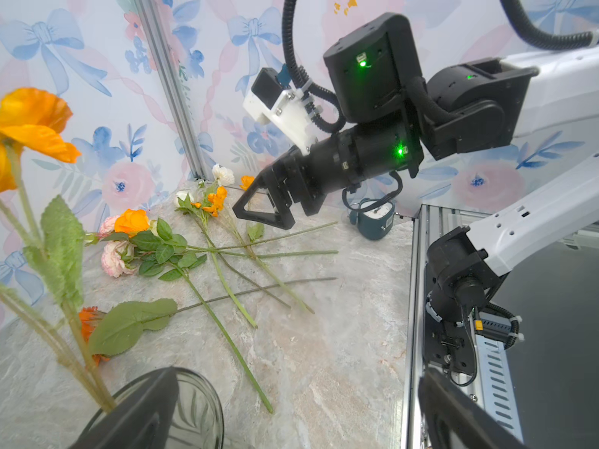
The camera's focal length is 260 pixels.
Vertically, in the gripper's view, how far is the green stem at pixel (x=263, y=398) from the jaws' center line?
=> 27.7 centimetres down.
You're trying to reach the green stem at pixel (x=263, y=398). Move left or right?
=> Left.
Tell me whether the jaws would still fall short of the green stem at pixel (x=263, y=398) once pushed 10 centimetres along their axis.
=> Yes.
